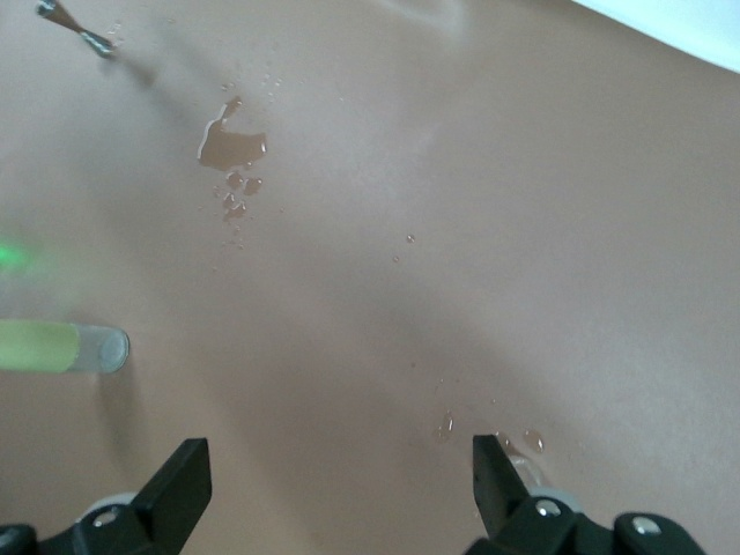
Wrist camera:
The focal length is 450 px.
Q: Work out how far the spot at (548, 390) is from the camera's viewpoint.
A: 46.2 centimeters
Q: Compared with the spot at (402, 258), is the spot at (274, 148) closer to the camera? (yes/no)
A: No
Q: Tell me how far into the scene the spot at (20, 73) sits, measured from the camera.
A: 104.6 centimeters
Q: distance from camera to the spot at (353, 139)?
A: 62.5 centimeters
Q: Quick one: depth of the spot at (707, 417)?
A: 40.5 centimeters
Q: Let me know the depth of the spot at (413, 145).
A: 58.5 centimeters
